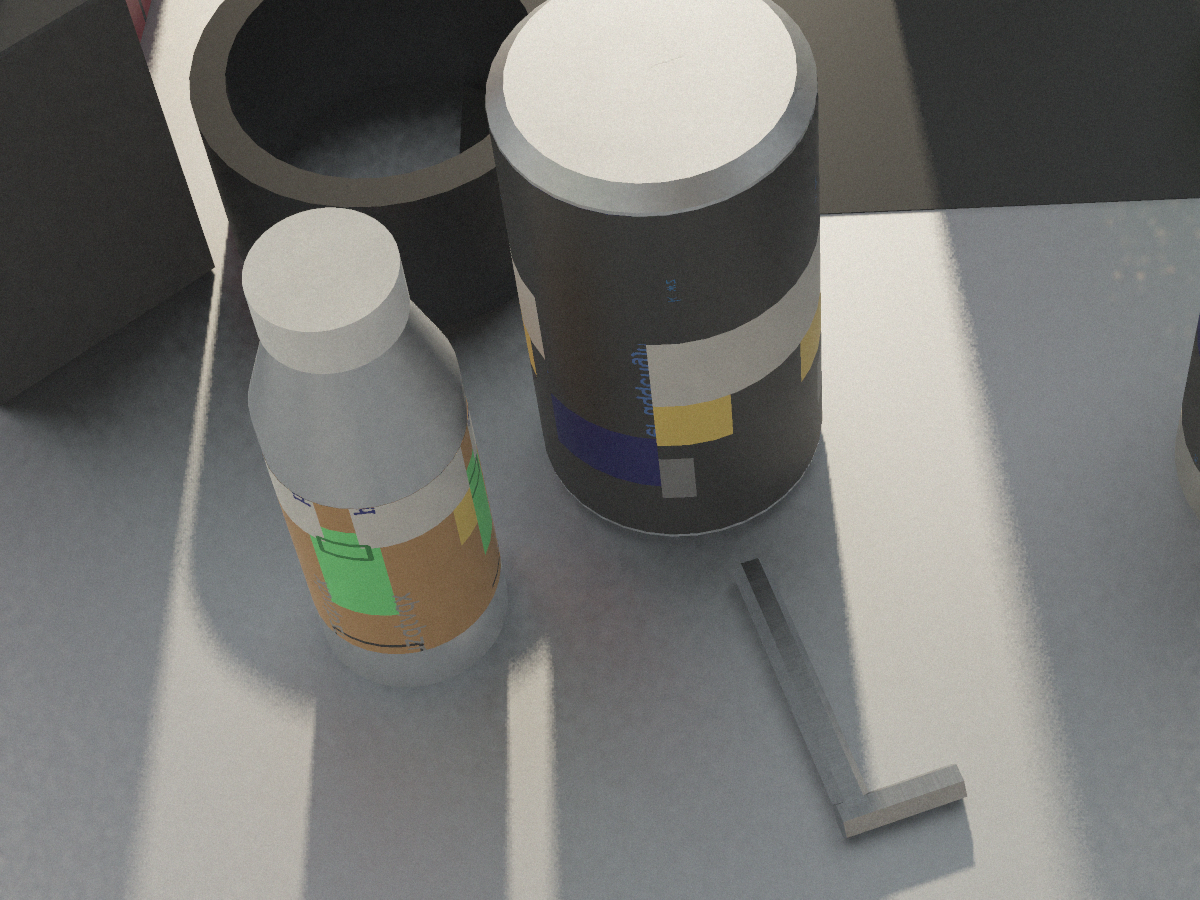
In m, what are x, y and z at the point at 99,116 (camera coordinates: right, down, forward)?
(-0.115, -0.077, 0.557)

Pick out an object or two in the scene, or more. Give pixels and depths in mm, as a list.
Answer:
- can [666,251]: 472 mm

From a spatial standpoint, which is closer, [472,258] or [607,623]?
[607,623]

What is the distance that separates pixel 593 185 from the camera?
463 millimetres

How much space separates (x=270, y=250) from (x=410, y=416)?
1.66 inches

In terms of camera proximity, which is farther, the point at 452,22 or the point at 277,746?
the point at 452,22

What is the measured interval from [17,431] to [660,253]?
0.20 metres

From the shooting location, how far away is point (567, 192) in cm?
46.6

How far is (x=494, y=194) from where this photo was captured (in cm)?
57.2

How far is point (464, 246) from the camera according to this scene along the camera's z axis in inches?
22.81

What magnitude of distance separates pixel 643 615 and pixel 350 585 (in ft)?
0.24

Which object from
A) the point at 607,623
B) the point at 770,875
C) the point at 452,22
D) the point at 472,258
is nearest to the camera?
the point at 770,875

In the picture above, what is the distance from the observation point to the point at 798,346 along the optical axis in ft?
1.71

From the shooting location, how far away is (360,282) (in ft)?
1.49

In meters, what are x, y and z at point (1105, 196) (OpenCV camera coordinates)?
(0.126, -0.063, 0.607)

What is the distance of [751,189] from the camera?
1.527 ft

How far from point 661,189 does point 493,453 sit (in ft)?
0.43

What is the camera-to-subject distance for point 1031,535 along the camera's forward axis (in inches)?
21.76
